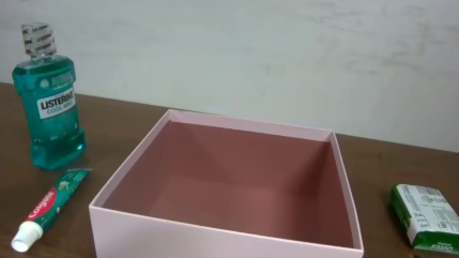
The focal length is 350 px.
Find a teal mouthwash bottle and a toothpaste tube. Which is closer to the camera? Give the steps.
Teal mouthwash bottle: at (42, 75), depth ~ 40.0 cm
Toothpaste tube: at (42, 216), depth ~ 34.4 cm
Compare the depths: 34.4 < 40.0
Closer to the camera: toothpaste tube
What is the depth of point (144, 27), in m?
0.61
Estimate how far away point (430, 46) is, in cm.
51.7
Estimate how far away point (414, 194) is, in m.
0.41
